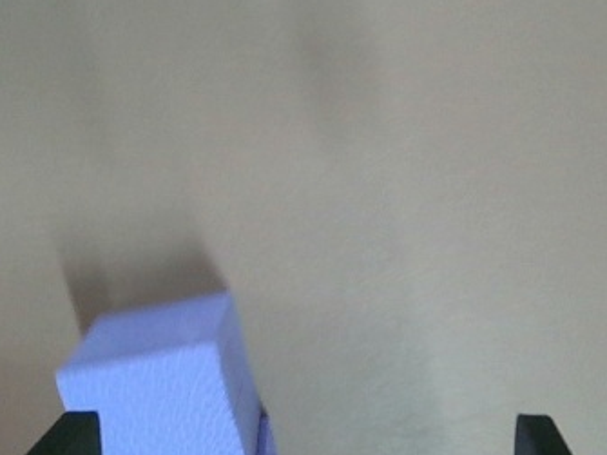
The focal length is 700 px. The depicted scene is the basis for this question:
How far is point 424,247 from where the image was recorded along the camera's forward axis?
1.020ft

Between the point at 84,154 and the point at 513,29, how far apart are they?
7.51 inches

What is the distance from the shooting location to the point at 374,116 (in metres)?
0.299

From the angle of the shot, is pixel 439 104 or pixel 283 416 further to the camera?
pixel 283 416

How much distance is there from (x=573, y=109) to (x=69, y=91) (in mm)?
216

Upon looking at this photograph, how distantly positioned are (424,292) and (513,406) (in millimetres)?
71

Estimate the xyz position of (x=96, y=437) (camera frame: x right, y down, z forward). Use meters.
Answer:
(-0.044, 0.045, 0.155)

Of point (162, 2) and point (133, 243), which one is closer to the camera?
point (162, 2)

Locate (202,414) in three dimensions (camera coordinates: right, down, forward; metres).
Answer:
(-0.035, 0.064, 0.249)

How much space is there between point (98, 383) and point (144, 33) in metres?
0.141

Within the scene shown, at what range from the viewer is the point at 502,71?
0.970 ft

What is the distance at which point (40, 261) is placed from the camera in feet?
1.023

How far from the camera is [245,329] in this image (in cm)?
31.8

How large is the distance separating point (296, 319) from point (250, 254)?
3.6cm

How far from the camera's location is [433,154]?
0.993 feet

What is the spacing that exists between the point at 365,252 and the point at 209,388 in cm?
9.8

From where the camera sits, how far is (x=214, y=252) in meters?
0.311

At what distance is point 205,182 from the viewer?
30.5cm

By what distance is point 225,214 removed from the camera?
1.010ft

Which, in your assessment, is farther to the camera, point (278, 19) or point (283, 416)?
point (283, 416)

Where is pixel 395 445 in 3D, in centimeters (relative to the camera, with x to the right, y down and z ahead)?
(4.3, 10.1, 33.0)
